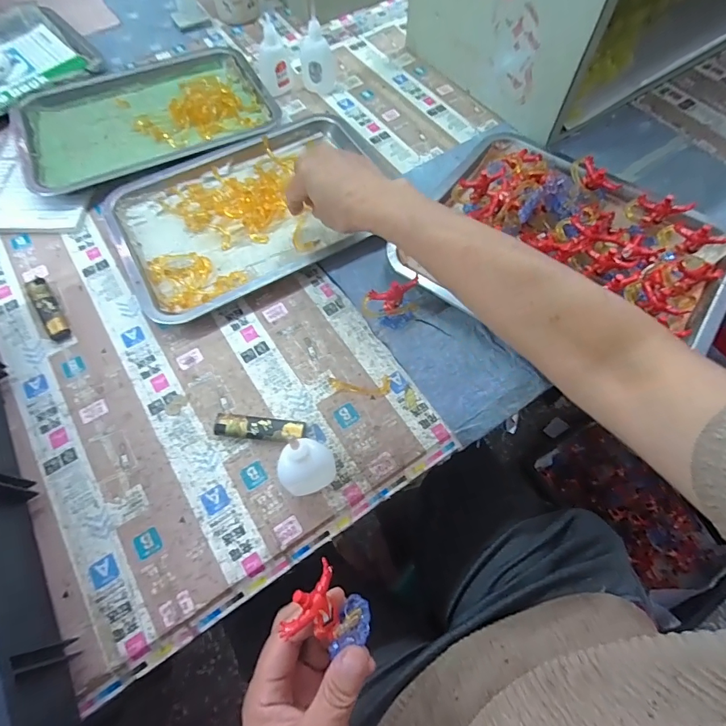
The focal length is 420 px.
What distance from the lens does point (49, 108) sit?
1.782ft

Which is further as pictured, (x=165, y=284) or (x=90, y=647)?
(x=165, y=284)

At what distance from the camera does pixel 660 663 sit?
22.5 cm

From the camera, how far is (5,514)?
0.295 metres

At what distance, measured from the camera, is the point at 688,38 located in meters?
0.617

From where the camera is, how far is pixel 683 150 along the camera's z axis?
527mm

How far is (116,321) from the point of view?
1.392ft

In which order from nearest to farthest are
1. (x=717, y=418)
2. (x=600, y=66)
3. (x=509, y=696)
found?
(x=717, y=418) < (x=509, y=696) < (x=600, y=66)

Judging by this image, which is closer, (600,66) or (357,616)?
(357,616)

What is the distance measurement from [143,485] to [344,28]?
2.328 feet

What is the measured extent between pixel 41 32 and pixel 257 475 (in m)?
0.739

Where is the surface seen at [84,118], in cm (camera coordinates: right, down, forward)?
(-36.2, -31.7, 53.9)

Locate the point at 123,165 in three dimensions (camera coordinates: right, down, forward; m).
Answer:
(-0.293, -0.241, 0.508)

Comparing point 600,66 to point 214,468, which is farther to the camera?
point 600,66

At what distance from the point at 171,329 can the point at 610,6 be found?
527mm

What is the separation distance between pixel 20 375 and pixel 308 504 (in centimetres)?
30.3

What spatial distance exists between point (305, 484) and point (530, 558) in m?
0.273

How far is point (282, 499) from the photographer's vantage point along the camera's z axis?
0.352 meters

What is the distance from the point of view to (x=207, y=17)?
64.3cm

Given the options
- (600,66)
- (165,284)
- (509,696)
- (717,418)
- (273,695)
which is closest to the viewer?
(717,418)

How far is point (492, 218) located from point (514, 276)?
18.3 centimetres

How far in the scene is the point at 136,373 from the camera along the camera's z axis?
0.399 m

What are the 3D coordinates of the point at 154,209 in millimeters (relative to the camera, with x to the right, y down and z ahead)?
(-243, -179, 484)
